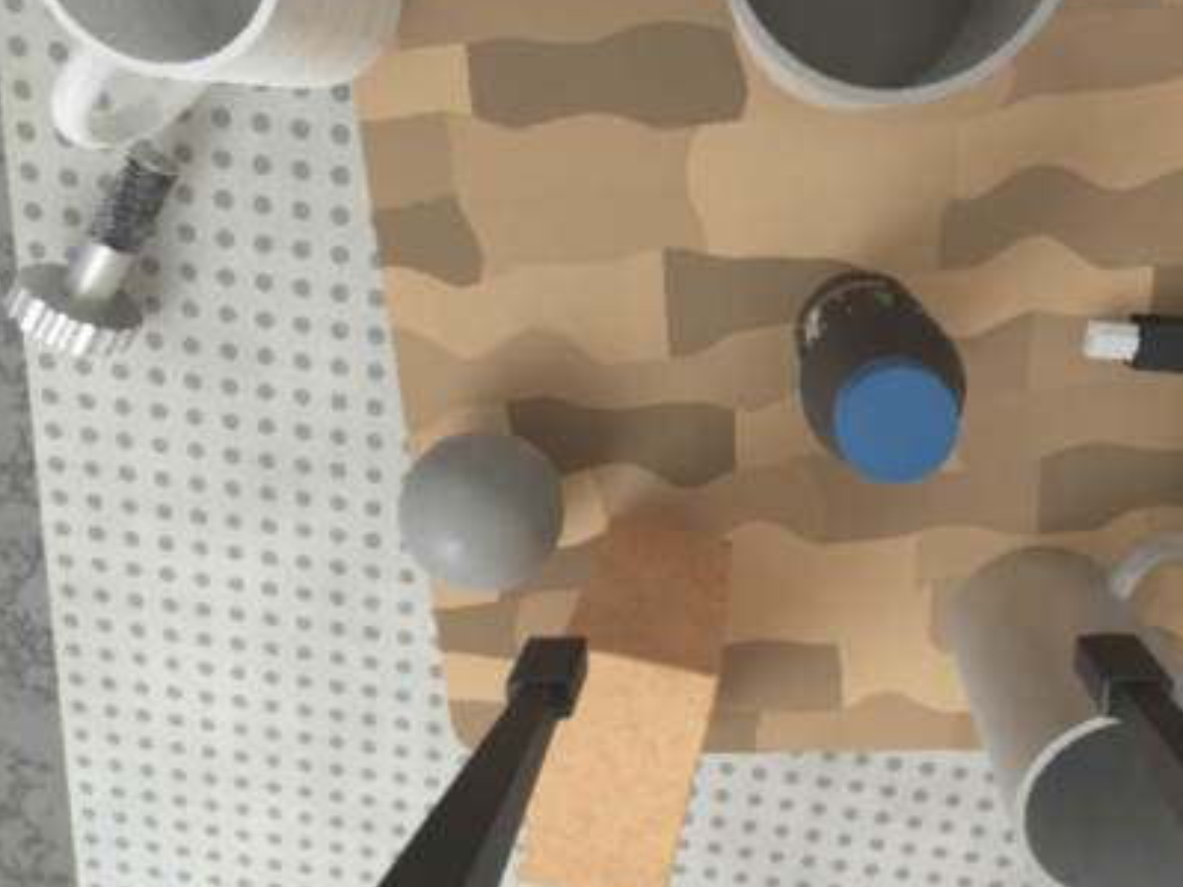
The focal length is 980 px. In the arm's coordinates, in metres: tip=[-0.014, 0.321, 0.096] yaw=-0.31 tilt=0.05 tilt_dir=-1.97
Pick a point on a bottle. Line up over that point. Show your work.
Bottle: at (879, 378)
Where the gripper would land: (800, 388)
Error right in the image ≈ 0.016 m
Error up in the image ≈ 0.031 m
Image right, in the arm's axes = (cos(yaw), sin(yaw)) = (cos(-0.31), sin(-0.31)) = (0.952, -0.305)
Image up, in the arm's axes = (-sin(yaw), cos(yaw)) = (0.305, 0.952)
Move = error right × image right + error up × image up = 0.016 × (0.952, -0.305) + 0.031 × (0.305, 0.952) = (0.025, 0.025) m
New position = tip + move = (-0.014, 0.321) + (0.025, 0.025) = (0.011, 0.346) m
Distance to move = √(0.025² + 0.025²) = 0.035 m
Lined up to begin with (within 0.02 m)? 0.035 ≥ 0.02, so no
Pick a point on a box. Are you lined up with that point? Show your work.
Box: at (633, 716)
Where the gripper would land: (800, 388)
Error right in the image ≈ -0.051 m
Error up in the image ≈ -0.072 m
Image right, in the arm's axes = (cos(yaw), sin(yaw)) = (cos(-0.31), sin(-0.31)) = (0.952, -0.305)
Image up, in the arm's axes = (-sin(yaw), cos(yaw)) = (0.305, 0.952)
Move = error right × image right + error up × image up = -0.051 × (0.952, -0.305) + (-0.072) × (0.305, 0.952) = (-0.071, -0.053) m
New position = tip + move = (-0.014, 0.321) + (-0.071, -0.053) = (-0.085, 0.268) m
Distance to move = √((-0.071)² + (-0.053)²) = 0.089 m
Lined up (within 0.02 m)? 0.089 ≥ 0.02, so no
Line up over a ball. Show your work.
Ball: at (481, 511)
Where the gripper would land: (800, 388)
Error right in the image ≈ -0.103 m
Error up in the image ≈ -0.026 m
Image right, in the arm's axes = (cos(yaw), sin(yaw)) = (cos(-0.31), sin(-0.31)) = (0.952, -0.305)
Image up, in the arm's axes = (-sin(yaw), cos(yaw)) = (0.305, 0.952)
Move = error right × image right + error up × image up = -0.103 × (0.952, -0.305) + (-0.026) × (0.305, 0.952) = (-0.106, 0.007) m
New position = tip + move = (-0.014, 0.321) + (-0.106, 0.007) = (-0.120, 0.328) m
Distance to move = √((-0.106)² + 0.007²) = 0.106 m
Lined up to begin with (within 0.02 m)? 0.106 ≥ 0.02, so no
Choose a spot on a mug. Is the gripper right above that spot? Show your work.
Mug: at (1042, 704)
Where the gripper would land: (800, 388)
Error right in the image ≈ 0.068 m
Error up in the image ≈ -0.071 m
Image right, in the arm's axes = (cos(yaw), sin(yaw)) = (cos(-0.31), sin(-0.31)) = (0.952, -0.305)
Image up, in the arm's axes = (-sin(yaw), cos(yaw)) = (0.305, 0.952)
Move = error right × image right + error up × image up = 0.068 × (0.952, -0.305) + (-0.071) × (0.305, 0.952) = (0.043, -0.088) m
New position = tip + move = (-0.014, 0.321) + (0.043, -0.088) = (0.029, 0.233) m
Distance to move = √(0.043² + (-0.088)²) = 0.098 m
Lined up (within 0.02 m)? 0.098 ≥ 0.02, so no
